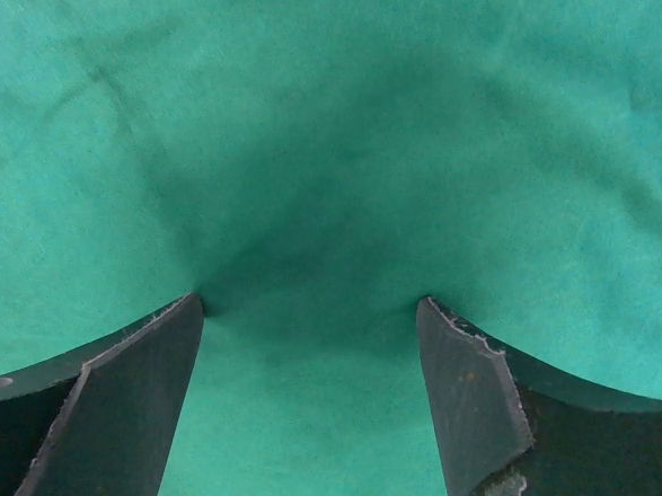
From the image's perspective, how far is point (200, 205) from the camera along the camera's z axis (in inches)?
5.32

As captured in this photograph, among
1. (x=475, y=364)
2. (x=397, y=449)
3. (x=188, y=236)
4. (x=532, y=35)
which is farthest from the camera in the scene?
(x=397, y=449)

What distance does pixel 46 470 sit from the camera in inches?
2.62

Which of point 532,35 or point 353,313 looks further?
point 353,313

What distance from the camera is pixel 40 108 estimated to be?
0.124 meters

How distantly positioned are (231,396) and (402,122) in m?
0.115

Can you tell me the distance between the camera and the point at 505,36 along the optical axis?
0.115 metres

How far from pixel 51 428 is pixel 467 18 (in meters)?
0.126

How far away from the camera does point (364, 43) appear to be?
0.380 ft

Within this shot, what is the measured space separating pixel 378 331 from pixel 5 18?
0.459 feet

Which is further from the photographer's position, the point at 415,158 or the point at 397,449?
the point at 397,449

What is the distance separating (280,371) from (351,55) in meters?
0.107

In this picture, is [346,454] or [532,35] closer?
[532,35]

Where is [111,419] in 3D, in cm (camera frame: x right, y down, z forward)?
(-4.4, 3.5, 8.7)

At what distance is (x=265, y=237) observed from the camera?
139mm

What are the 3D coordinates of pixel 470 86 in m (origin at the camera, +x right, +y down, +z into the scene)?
(0.038, -0.043, 0.120)

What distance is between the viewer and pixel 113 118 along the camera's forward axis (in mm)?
125

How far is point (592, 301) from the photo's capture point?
144 mm

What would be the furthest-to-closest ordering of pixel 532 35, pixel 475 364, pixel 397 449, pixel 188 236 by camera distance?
pixel 397 449 → pixel 188 236 → pixel 532 35 → pixel 475 364

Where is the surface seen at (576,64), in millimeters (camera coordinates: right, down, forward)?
(65, -48, 117)

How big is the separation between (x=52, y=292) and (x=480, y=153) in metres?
0.146

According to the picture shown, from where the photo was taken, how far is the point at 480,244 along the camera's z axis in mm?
137

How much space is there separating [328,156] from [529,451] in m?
0.090
